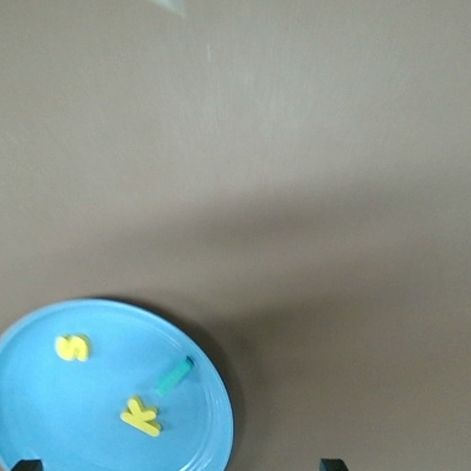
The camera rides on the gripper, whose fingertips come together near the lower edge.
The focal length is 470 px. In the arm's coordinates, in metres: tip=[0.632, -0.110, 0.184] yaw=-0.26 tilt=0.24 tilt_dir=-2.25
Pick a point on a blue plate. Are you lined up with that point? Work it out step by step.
Blue plate: at (49, 409)
Where the gripper would land: (224, 298)
Gap right in the image: about -0.142 m
Gap up in the image: about -0.095 m
Image right, in the arm's axes = (cos(yaw), sin(yaw)) = (cos(-0.26), sin(-0.26)) = (0.966, -0.257)
Image up, in the arm's axes = (-sin(yaw), cos(yaw)) = (0.257, 0.966)
Move = gap right * image right + gap up * image up = -0.142 * (0.966, -0.257) + (-0.095) * (0.257, 0.966) = (-0.162, -0.055) m
New position = tip + move = (0.632, -0.110) + (-0.162, -0.055) = (0.470, -0.165) m
Distance to move = sqrt((-0.162)^2 + (-0.055)^2) = 0.171 m
Lined up (within 0.02 m)? 0.171 >= 0.02, so no
